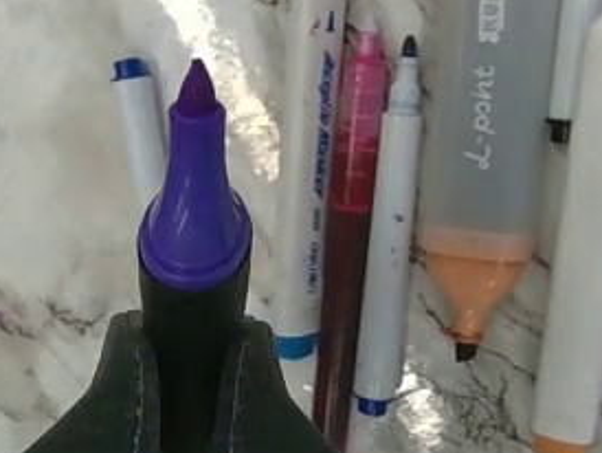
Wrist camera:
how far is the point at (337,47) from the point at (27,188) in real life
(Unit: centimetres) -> ~9.5 centimetres
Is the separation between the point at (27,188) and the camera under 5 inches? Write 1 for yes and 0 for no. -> 0
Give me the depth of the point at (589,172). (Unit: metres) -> ~0.174 metres
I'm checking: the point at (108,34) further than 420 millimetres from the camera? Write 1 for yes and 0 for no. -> 0
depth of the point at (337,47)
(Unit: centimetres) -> ~19.6 centimetres
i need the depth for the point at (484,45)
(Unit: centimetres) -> ~17.7 centimetres
